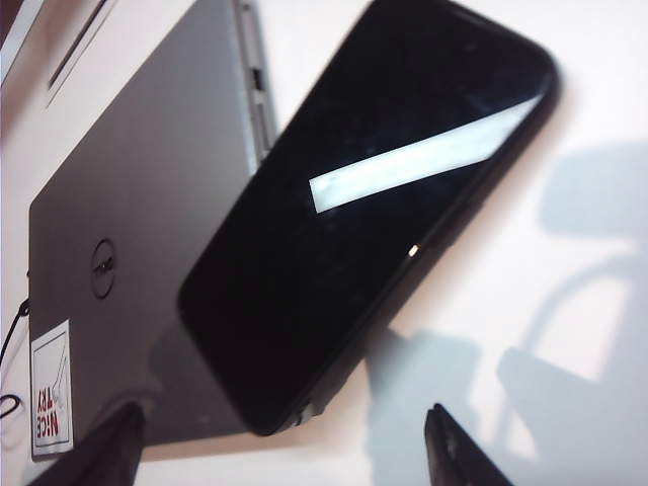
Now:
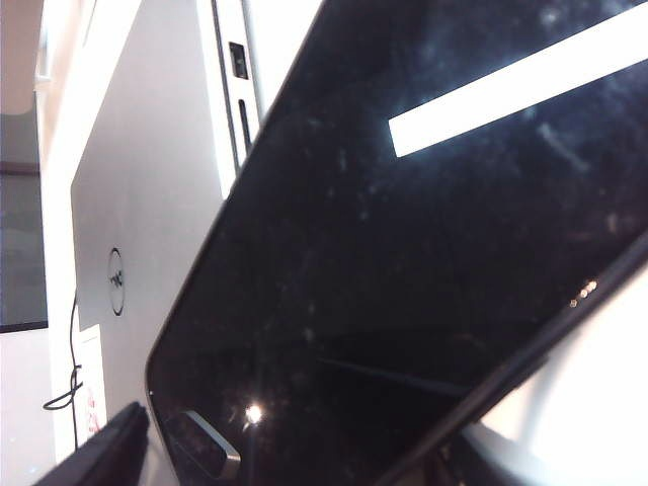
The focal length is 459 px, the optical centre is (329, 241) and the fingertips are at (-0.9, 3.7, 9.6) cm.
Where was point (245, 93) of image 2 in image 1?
[264, 100]
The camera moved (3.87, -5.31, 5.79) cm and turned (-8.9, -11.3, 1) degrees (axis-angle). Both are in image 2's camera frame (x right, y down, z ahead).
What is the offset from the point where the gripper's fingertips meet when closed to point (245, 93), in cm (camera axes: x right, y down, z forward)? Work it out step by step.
Same point in image 1: (264, 100)
Lens distortion: small
With the camera's turn undone = (264, 100) rotated by (8.9, 11.3, -1) degrees = (351, 19)
Parallax in x = 351 - 245 = 106 px
Pixels from centre = 351 - 329 = 22 px
Depth = (focal length * move right - pixels from centre * move ahead) / parallax = (459 * 3.87 - 22 * 5.79) / 106 = (1776.33 - 127.38) / 106 = 1648.95 / 106 = 15.6 cm
Right of the camera = (x - centre x) * depth / focal length = (245 - 329) * 15.6 / 459 = -2.9 cm
Down from the camera = (y - centre y) * depth / focal length = (93 - 241) * 15.6 / 459 = -5.0 cm
Offset = (right, down, depth) - fingertips = (-2.9, -5.0, 15.6) - (-0.9, 3.7, 9.6) = (-2.0, -8.7, 6.0) cm
Would closing now pinch that exact spot? no
